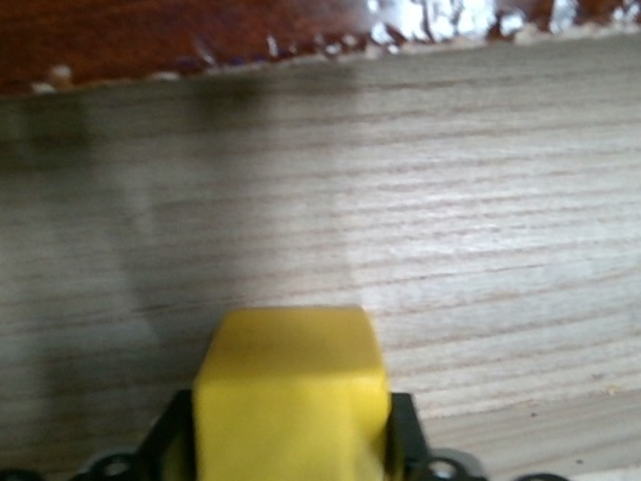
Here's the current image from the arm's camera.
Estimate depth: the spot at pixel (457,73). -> By my estimate, the spot at pixel (457,73) is 168 millimetres from the camera.
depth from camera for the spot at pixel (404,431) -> The spot at pixel (404,431) has a depth from the camera of 132 millimetres.
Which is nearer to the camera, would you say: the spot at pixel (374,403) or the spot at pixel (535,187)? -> Looking at the spot at pixel (374,403) and the spot at pixel (535,187), the camera sits closer to the spot at pixel (374,403).
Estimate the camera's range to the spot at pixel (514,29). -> In this image, the depth of the spot at pixel (514,29) is roughly 86 millimetres.
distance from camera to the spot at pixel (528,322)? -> Seen from the camera, the spot at pixel (528,322) lies at a depth of 191 millimetres.
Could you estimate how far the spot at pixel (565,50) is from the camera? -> The spot at pixel (565,50) is at a depth of 170 millimetres.
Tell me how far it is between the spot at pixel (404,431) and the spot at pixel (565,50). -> The spot at pixel (565,50) lies at a distance from the spot at pixel (404,431) of about 128 millimetres.
